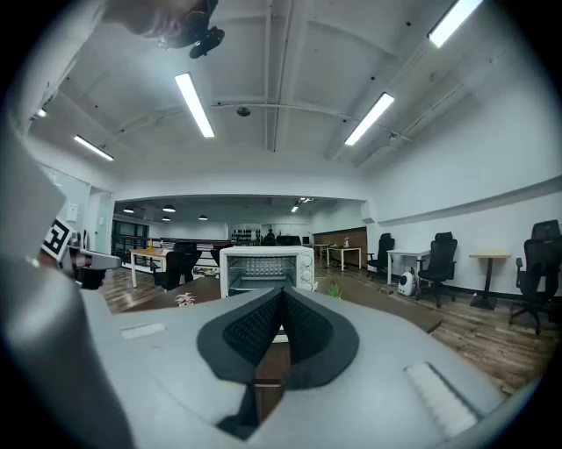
Q: Is the surface at <178, 230> set back farther from the camera than the surface at <327, 155>? (Y/N)
A: Y
Q: So how far away from us is the surface at <248, 146> in this picture? Reply in plain English.
A: Around 3.12 metres.
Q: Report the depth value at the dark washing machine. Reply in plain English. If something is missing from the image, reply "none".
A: none
Q: At which pixel can you see an oven, and how far away, in m? If something is missing from the image, reply "none".
A: <263, 267>, 0.78 metres
